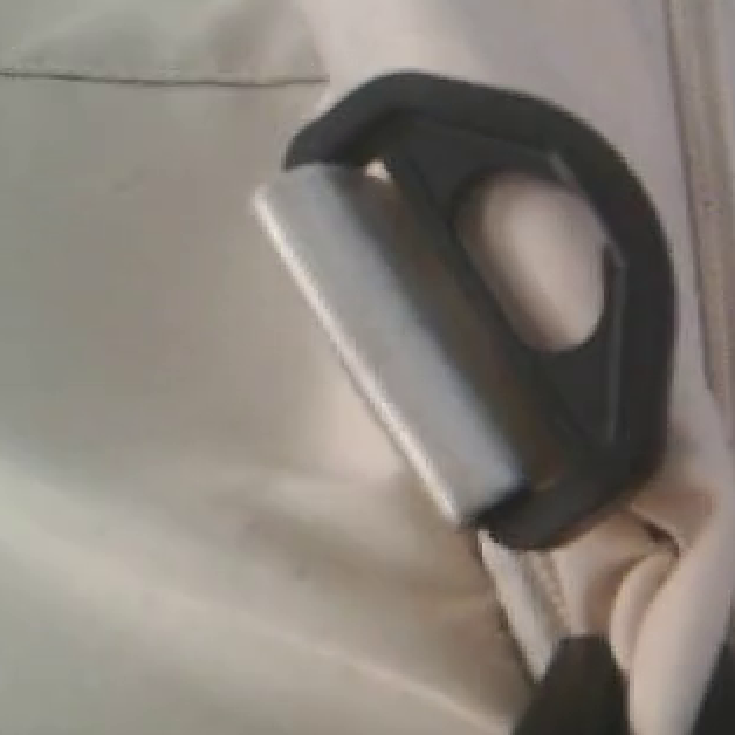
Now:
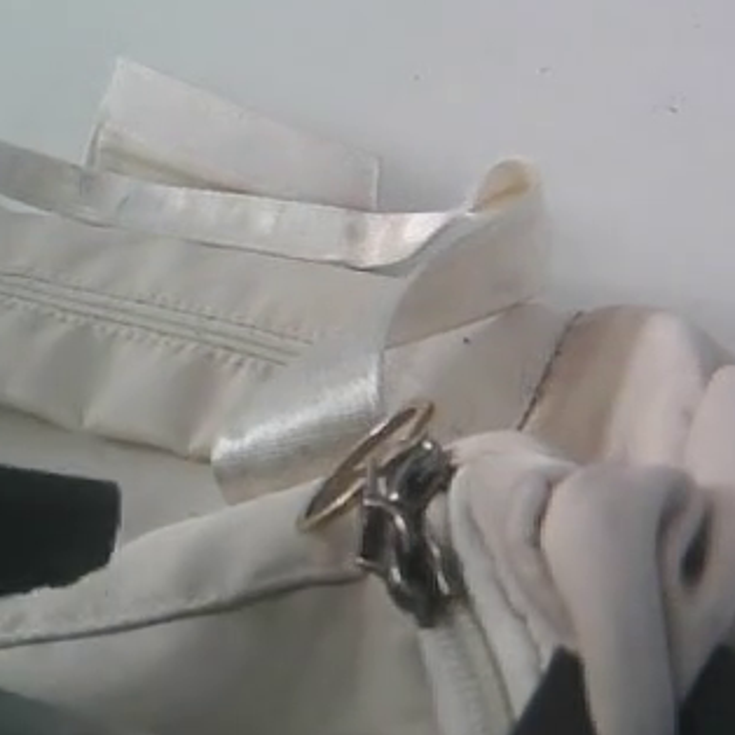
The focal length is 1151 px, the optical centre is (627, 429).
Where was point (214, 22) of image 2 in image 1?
out of view
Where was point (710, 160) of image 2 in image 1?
out of view
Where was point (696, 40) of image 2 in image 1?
out of view
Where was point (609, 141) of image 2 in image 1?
out of view
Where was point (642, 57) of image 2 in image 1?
out of view
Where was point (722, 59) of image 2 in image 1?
out of view
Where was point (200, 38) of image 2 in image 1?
out of view
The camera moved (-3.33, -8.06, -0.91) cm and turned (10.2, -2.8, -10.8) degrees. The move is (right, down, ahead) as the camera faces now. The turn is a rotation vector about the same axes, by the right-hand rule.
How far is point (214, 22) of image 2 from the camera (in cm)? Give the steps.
In image 1: out of view, so can't triangulate
Depth: about 44.8 cm
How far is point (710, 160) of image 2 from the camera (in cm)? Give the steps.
In image 1: out of view, so can't triangulate
Depth: about 40.7 cm
